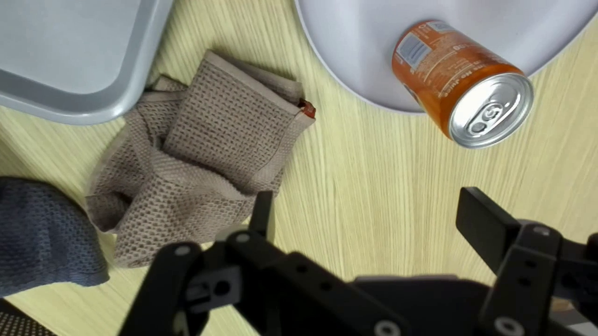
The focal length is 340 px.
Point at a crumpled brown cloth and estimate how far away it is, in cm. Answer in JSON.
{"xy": [224, 126], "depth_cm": 26.5}
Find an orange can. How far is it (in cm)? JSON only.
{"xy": [435, 70], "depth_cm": 22.8}
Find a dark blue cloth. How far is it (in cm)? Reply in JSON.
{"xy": [44, 233], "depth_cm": 30.7}
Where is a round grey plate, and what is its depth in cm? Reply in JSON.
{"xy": [355, 51], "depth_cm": 27.9}
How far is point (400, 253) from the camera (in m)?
0.470
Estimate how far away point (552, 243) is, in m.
0.102
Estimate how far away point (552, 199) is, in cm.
44.9
